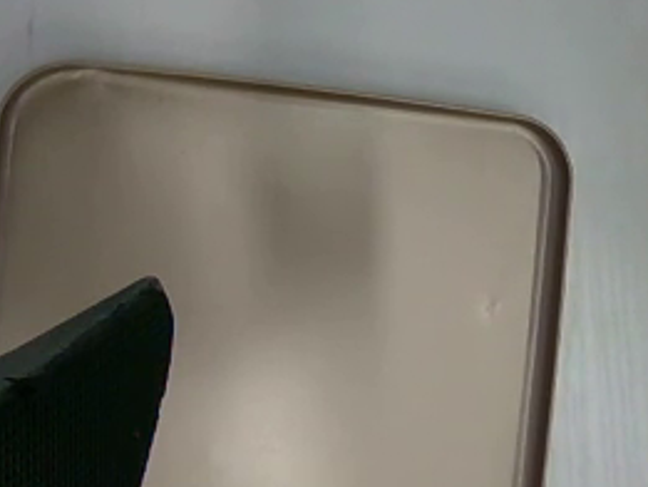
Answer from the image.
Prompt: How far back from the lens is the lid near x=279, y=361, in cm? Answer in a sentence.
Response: Seen from the camera, the lid near x=279, y=361 lies at a depth of 33.1 centimetres.

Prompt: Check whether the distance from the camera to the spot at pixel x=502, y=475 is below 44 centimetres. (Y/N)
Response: Y

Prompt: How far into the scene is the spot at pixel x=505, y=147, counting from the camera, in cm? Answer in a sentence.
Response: The range from the camera to the spot at pixel x=505, y=147 is 33.8 centimetres.

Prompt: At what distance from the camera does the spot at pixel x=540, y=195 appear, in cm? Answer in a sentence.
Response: The z-distance from the camera to the spot at pixel x=540, y=195 is 34.1 centimetres.

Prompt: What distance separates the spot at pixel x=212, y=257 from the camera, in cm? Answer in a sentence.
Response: The spot at pixel x=212, y=257 is at a depth of 32.5 centimetres.

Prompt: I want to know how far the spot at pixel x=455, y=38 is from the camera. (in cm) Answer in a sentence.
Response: The image puts the spot at pixel x=455, y=38 at a depth of 33.4 centimetres.

